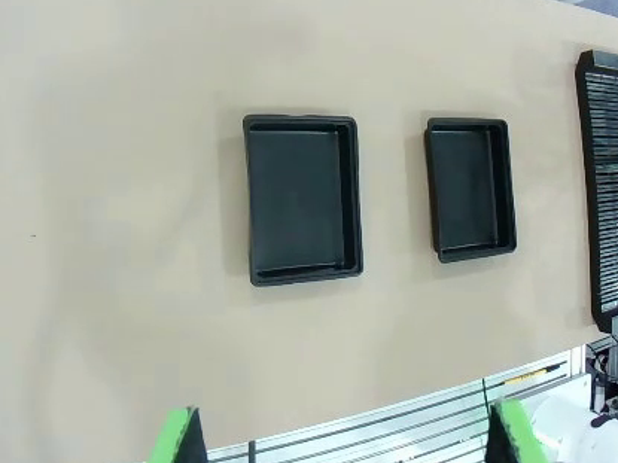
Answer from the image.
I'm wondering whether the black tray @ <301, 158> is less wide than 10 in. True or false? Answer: True
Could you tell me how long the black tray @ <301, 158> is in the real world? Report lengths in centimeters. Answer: It comes to about 18.9 cm.
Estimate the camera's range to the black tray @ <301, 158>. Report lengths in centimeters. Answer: About 63.0 cm.
